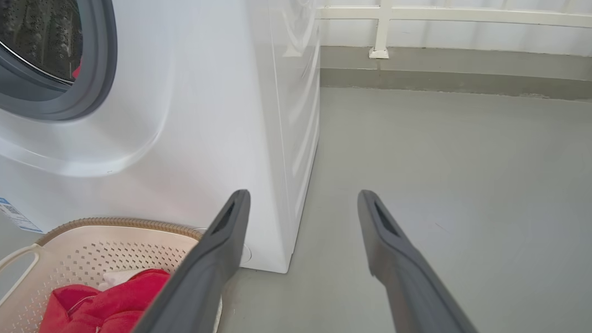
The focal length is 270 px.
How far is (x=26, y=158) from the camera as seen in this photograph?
0.363 m

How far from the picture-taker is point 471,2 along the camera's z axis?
816 millimetres

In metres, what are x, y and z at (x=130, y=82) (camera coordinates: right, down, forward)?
(-0.164, -0.083, 0.259)

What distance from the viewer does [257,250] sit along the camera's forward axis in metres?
0.393

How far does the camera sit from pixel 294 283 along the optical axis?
0.440 m

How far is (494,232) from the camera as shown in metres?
0.479

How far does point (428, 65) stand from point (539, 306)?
28.15 inches

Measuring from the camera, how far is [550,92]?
2.578ft

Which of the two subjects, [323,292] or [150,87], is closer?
[150,87]

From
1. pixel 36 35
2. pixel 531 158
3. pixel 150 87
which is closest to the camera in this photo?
pixel 150 87

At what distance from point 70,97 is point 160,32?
0.507 ft

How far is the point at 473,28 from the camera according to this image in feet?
2.958

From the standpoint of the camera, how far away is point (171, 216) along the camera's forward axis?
37.4cm

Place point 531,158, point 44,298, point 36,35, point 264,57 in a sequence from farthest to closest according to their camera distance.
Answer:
point 531,158 → point 36,35 → point 44,298 → point 264,57

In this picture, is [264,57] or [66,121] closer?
[264,57]

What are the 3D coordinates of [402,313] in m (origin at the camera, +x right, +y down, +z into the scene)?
(0.027, 0.037, 0.069)

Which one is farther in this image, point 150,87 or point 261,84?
point 150,87

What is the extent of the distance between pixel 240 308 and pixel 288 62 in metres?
0.362

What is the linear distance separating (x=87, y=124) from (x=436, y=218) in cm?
56.8

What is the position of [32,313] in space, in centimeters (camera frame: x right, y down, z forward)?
(-36.9, 20.7, 36.4)

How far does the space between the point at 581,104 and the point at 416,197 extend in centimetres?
66.7

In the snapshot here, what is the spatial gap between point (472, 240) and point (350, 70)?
605 mm

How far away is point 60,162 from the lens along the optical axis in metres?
0.363
